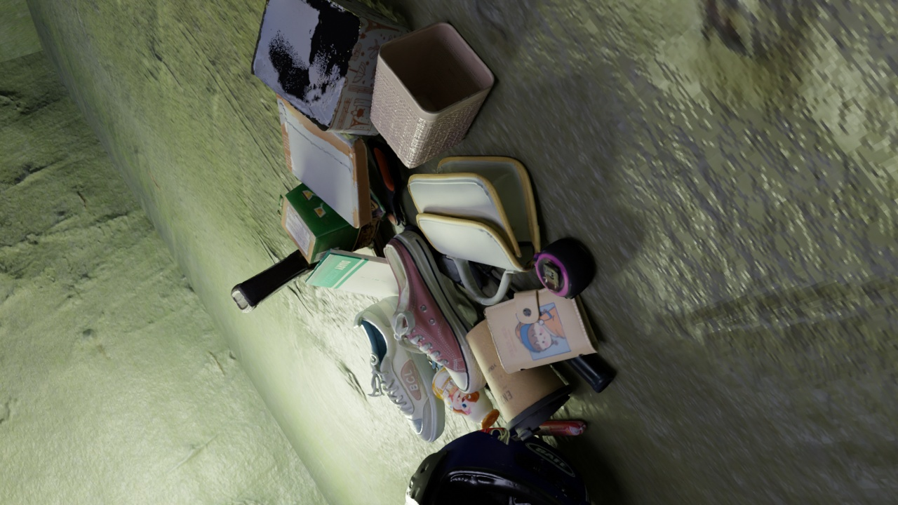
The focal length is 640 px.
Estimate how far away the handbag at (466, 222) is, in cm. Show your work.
Edge pixels: (483, 156), (483, 305)
Physical size across the line of sight ≈ 16.8 cm
Size in pixels = 305 − 156 = 149 px
Distance from the camera = focal length × physical size / size in pixels = 640 × 16.8 / 149 = 72.2 cm
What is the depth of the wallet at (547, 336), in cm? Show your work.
Edge pixels: (492, 339), (585, 315)
Physical size across the line of sight ≈ 10.6 cm
Size in pixels = √((585 − 492)² + (339 − 315)²) = 96 px
Distance from the camera = focal length × physical size / size in pixels = 640 × 10.6 / 96 = 70.7 cm
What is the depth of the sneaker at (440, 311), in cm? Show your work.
Edge pixels: (384, 248), (484, 387)
Physical size across the line of sight ≈ 22.4 cm
Size in pixels = √((484 − 384)² + (387 − 248)²) = 171 px
Distance from the camera = focal length × physical size / size in pixels = 640 × 22.4 / 171 = 83.8 cm
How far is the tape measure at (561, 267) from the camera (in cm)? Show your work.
Edge pixels: (550, 243), (581, 292)
Physical size across the line of sight ≈ 5.9 cm
Size in pixels = √((581 − 550)² + (292 − 243)²) = 58 px
Distance from the camera = focal length × physical size / size in pixels = 640 × 5.9 / 58 = 65.1 cm
